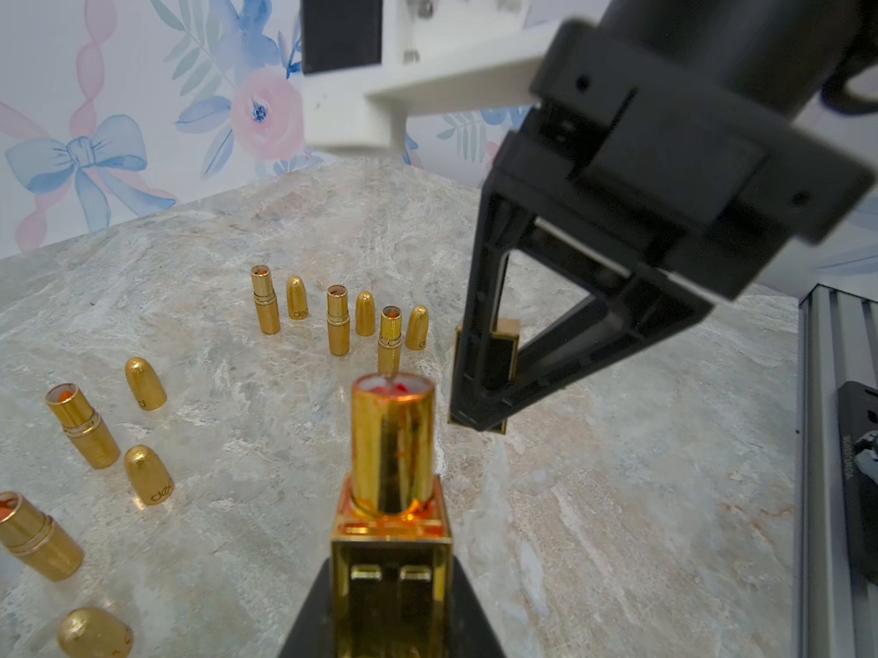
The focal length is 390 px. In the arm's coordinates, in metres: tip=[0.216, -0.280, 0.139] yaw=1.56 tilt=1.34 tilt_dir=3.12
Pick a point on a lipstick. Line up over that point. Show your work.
Lipstick: pixel (392, 479)
Spot straight below the gripper: (391, 569)
Offset right in the picture ≈ -0.001 m
Offset up in the picture ≈ 0.001 m
Picture right, in the arm's axes = (cos(yaw), sin(yaw)) = (cos(1.56), sin(1.56)) = (0.011, 1.000)
Picture up, in the arm's axes = (-sin(yaw), cos(yaw)) = (-1.000, 0.011)
Move = offset right × picture right + offset up × picture up = -0.001 × (0.011, 1.000) + 0.001 × (-1.000, 0.011) = (-0.001, -0.001) m
New position = tip + move = (0.216, -0.280) + (-0.001, -0.001) = (0.215, -0.281) m
Length of the move = √((-0.001)² + (-0.001)²) = 0.001 m
Lined up before the move (within 0.02 m)? 0.001 < 0.02, so yes
